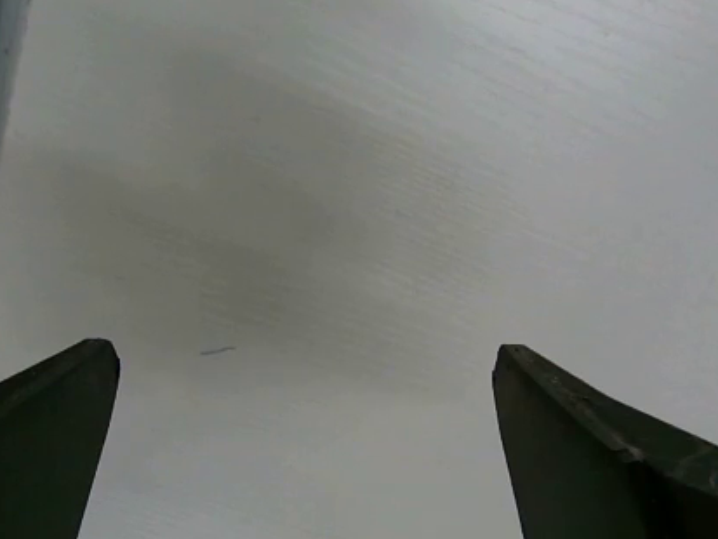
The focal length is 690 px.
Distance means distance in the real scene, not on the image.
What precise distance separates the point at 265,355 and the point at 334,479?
0.067m

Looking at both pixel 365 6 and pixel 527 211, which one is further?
pixel 527 211

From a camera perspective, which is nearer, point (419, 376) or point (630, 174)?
point (630, 174)

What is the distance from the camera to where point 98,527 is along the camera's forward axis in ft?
0.960

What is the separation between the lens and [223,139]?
0.705 feet

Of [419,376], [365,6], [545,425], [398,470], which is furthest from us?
[398,470]

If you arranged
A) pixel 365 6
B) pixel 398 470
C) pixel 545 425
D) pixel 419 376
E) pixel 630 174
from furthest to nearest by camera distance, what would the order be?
pixel 398 470, pixel 419 376, pixel 630 174, pixel 365 6, pixel 545 425

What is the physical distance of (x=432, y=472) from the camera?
0.280 meters

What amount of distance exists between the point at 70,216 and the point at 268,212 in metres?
0.067

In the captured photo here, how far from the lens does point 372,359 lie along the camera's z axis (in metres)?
0.254

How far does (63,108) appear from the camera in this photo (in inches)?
8.24

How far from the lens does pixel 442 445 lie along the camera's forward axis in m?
0.274

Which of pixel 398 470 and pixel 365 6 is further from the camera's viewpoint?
pixel 398 470

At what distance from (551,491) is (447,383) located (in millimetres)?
148

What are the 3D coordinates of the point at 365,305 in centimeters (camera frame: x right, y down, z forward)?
(0.2, 1.3, 24.3)

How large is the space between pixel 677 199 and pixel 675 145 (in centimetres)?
1.9

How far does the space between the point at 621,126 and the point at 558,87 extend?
0.080 ft

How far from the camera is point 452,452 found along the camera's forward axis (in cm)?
27.5

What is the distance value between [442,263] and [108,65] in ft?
0.409

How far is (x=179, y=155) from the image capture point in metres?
0.217

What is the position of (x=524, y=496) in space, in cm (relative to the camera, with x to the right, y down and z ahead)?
(3.1, 4.3, 12.8)

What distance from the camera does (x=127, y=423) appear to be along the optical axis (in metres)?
0.266

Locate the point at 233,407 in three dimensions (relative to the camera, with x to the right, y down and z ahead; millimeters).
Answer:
(-49, 54, 263)
